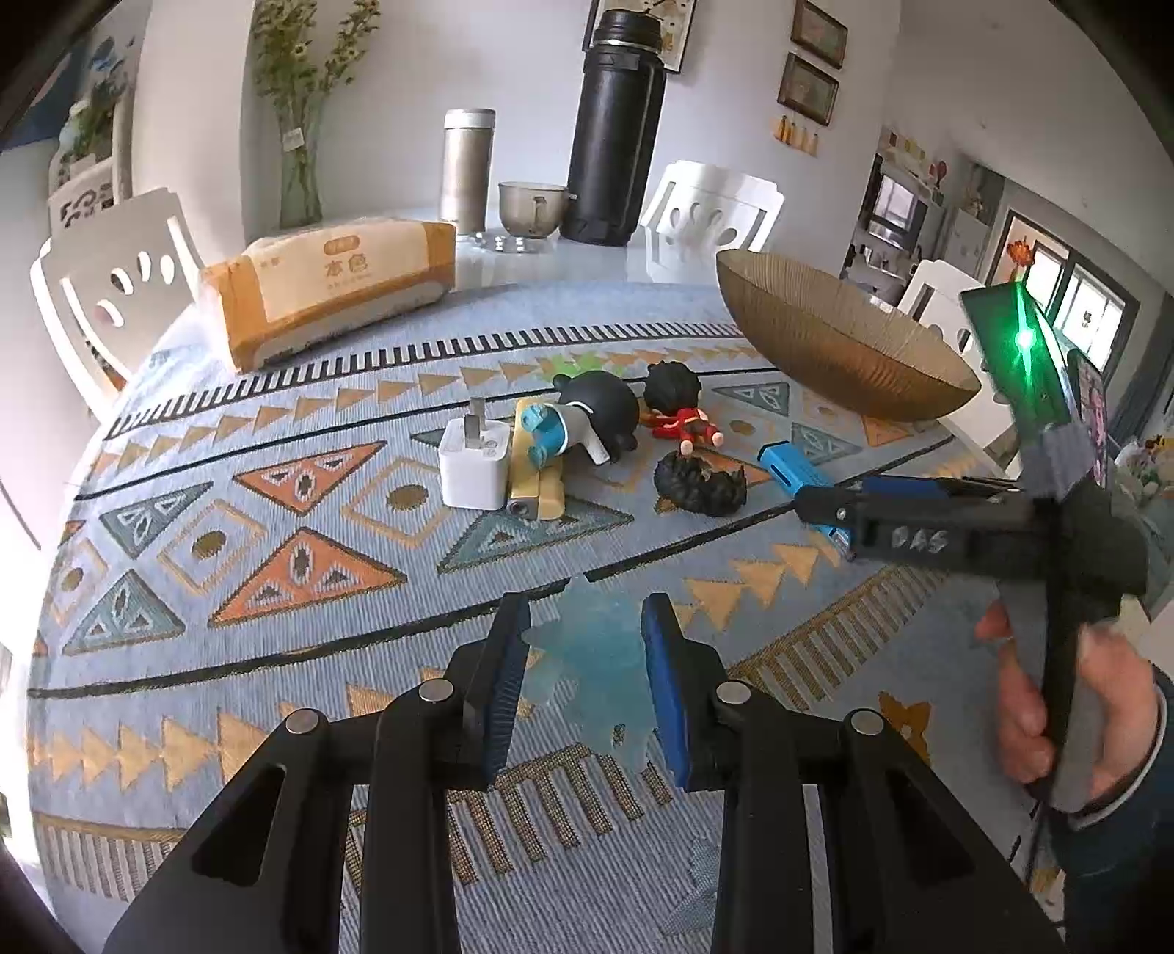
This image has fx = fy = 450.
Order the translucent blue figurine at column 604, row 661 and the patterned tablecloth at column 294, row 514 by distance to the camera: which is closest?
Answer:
The translucent blue figurine, I think.
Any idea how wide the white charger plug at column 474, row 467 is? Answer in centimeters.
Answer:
Close to 2.9 cm.
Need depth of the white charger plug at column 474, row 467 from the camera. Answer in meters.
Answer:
Looks like 0.172 m.
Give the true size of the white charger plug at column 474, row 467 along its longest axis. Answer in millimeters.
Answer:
Roughly 46 mm.
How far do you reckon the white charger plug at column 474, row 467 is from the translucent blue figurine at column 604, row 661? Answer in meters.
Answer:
approx 0.087 m
